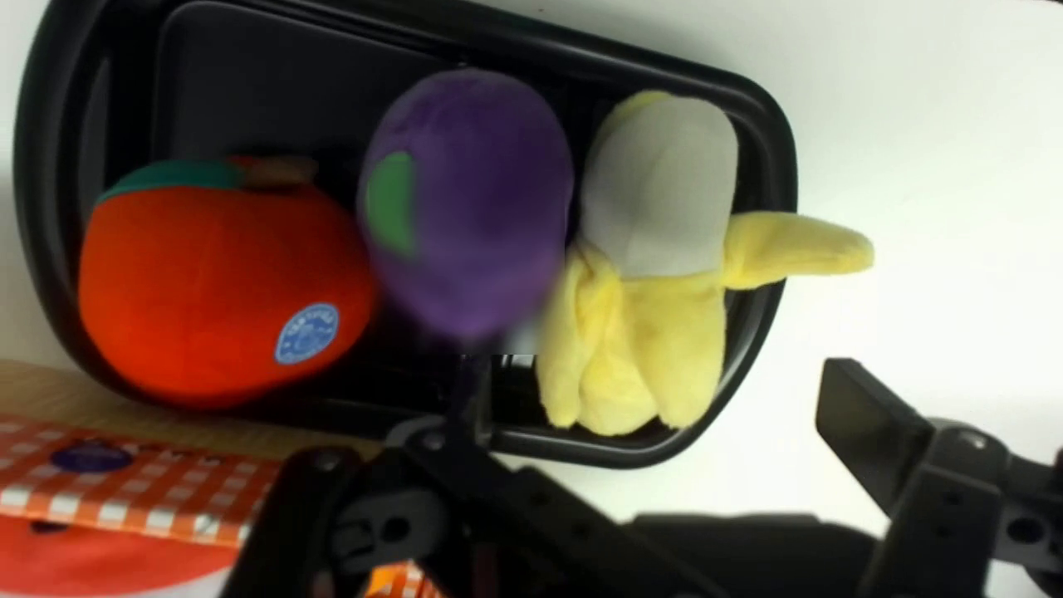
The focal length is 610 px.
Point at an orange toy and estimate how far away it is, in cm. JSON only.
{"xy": [216, 282], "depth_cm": 16.0}
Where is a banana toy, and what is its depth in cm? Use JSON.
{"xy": [656, 332], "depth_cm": 18.5}
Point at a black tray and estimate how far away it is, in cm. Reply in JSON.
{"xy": [631, 56], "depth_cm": 19.8}
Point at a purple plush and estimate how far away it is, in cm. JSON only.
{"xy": [473, 200], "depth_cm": 16.1}
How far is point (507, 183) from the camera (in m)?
0.163
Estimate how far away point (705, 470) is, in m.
0.288
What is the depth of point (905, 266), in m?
0.267
